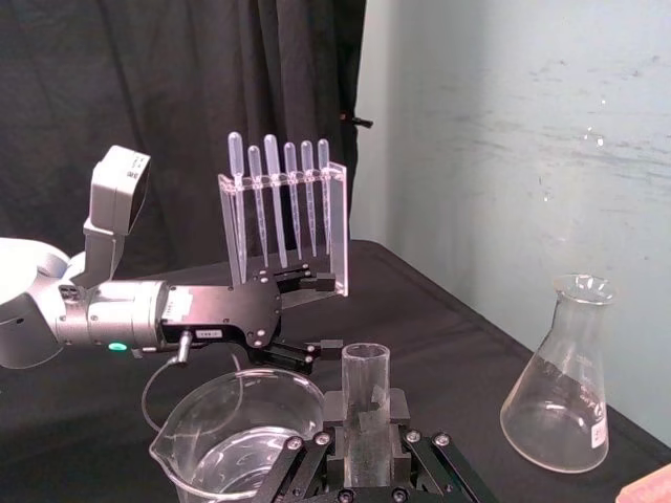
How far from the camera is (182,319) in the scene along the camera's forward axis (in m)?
0.34

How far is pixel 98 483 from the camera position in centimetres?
33.8

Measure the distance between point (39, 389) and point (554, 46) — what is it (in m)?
0.88

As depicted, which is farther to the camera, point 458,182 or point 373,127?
point 373,127

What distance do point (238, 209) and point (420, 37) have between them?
2.550 feet

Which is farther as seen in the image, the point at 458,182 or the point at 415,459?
the point at 458,182

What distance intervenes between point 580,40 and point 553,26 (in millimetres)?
65

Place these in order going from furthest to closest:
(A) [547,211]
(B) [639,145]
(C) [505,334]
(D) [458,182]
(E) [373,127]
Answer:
(E) [373,127] → (D) [458,182] → (A) [547,211] → (B) [639,145] → (C) [505,334]

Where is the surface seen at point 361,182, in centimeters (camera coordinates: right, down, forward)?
(8.5, -26.3, 150.5)

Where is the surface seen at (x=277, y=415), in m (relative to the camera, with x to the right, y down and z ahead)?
(-0.042, 0.111, 0.284)

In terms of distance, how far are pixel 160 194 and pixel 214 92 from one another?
1.023 feet

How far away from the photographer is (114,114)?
101.8cm

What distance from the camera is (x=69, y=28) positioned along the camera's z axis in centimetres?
93.0

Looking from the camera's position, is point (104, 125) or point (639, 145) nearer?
point (639, 145)

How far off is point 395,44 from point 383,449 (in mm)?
1196

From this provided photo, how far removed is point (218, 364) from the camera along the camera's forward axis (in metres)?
0.47

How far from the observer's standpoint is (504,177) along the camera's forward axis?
2.731 ft

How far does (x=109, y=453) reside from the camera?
0.36 m

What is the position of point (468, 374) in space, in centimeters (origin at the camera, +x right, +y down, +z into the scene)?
(14.1, 12.9, 44.3)

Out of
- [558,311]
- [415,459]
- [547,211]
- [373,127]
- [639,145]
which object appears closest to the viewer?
[415,459]

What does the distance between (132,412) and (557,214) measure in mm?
707

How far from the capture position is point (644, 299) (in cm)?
59.3

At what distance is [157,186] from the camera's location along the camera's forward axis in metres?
1.11
